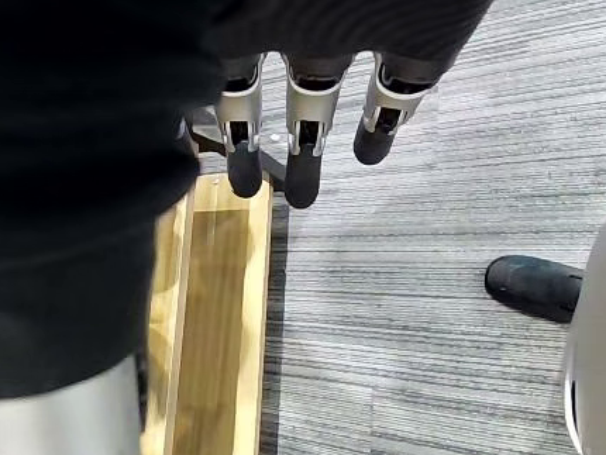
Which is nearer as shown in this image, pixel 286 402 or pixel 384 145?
pixel 384 145

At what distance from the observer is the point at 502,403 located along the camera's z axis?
0.523 metres

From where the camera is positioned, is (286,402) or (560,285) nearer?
(560,285)

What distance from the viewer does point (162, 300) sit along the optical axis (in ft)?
1.342

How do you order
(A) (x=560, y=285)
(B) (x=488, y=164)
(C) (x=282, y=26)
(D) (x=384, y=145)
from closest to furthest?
(C) (x=282, y=26), (D) (x=384, y=145), (A) (x=560, y=285), (B) (x=488, y=164)

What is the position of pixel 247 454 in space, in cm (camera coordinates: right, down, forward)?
(-7.1, 28.6, 53.8)

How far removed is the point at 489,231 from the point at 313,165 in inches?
17.54

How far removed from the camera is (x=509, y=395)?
0.520 m

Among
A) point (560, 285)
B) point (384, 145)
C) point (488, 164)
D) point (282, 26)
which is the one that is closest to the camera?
point (282, 26)

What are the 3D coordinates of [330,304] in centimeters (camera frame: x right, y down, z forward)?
(3.9, 11.2, 62.2)

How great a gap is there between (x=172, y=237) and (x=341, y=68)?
0.341m

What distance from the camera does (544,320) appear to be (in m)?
0.519

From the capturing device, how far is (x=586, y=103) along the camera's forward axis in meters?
0.532

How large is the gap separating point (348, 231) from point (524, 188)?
0.753 feet

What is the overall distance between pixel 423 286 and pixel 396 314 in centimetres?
5.2

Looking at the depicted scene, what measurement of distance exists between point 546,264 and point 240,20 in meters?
0.545

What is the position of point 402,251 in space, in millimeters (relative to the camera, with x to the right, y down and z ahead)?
(135, 32, 591)

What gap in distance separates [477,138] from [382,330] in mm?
284

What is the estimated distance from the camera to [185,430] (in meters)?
0.563

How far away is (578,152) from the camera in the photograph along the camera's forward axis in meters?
0.528

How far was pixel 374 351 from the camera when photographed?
1.930 ft

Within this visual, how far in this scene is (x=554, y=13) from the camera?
56.1 centimetres

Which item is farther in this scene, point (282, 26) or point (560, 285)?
point (560, 285)
